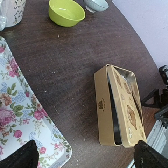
Checking alignment with the floral tray at (22,115): does the arm go left or right?
Answer:
left
How far away along the pointing direction is the floral tray at (22,115) from the gripper fingertips?
Answer:
about 86 millimetres
